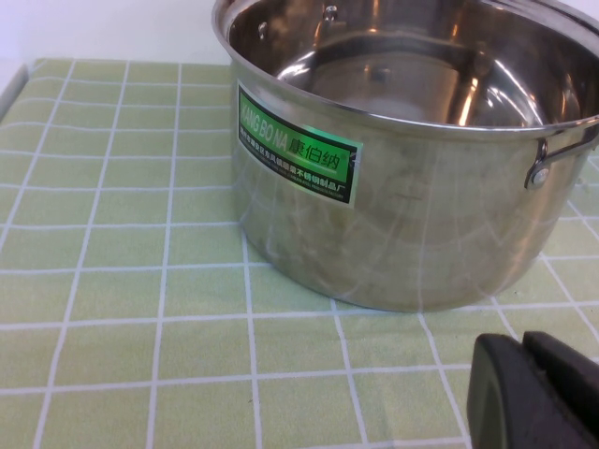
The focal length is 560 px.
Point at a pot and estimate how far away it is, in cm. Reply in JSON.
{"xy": [412, 168], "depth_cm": 26.3}
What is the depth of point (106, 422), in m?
0.271
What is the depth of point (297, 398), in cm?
28.8
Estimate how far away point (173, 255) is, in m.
0.363
